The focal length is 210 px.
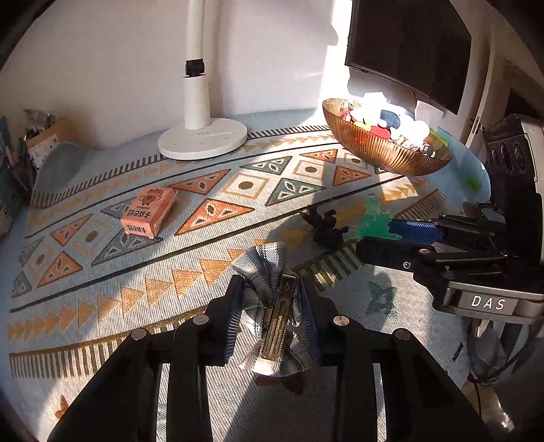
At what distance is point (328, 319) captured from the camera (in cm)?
7.7

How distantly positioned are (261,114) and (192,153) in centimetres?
24.6

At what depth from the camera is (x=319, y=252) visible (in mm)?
188

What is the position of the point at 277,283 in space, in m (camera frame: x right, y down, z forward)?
(0.004, 0.032, 0.115)

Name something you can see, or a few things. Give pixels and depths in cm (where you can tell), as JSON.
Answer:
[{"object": "orange box", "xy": [149, 211], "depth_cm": 18.1}, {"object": "patterned mat", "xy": [203, 272], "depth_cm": 16.5}, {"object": "plaid bow hair clip", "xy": [277, 312], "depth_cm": 10.1}, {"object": "dark monitor", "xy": [408, 44]}]

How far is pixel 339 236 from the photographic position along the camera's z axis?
18.2cm

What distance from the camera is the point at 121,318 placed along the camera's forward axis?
0.412 ft

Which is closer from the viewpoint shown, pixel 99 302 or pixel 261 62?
pixel 99 302

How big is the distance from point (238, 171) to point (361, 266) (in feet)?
0.627

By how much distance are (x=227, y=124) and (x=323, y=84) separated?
12.18 inches

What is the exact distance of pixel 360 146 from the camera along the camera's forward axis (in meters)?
0.271

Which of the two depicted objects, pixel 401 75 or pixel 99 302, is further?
pixel 401 75

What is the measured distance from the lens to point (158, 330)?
0.126 metres

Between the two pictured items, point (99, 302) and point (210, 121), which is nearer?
point (99, 302)

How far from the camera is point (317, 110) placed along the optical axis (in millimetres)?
494

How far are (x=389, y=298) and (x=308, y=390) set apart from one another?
105mm

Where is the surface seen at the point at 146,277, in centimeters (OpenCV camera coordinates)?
(-10.7, 4.4, 15.5)

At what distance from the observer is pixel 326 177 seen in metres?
0.275
